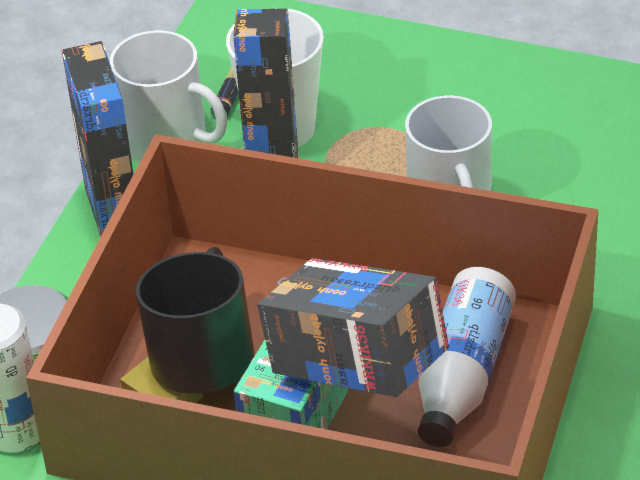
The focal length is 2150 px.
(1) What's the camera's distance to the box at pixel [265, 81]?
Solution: ~1.92m
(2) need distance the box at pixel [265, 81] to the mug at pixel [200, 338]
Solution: ~0.28m
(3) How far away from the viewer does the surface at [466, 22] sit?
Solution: ~3.65m
